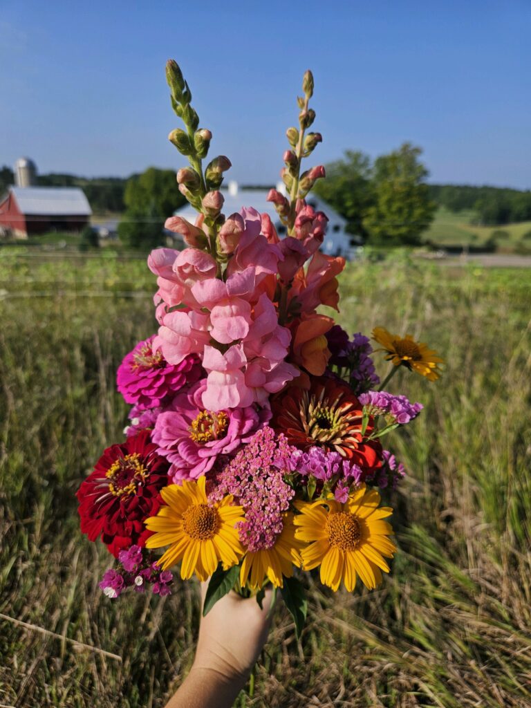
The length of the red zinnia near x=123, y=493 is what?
About 0.080 metres, I think.
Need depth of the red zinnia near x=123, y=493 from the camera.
About 0.355 metres.
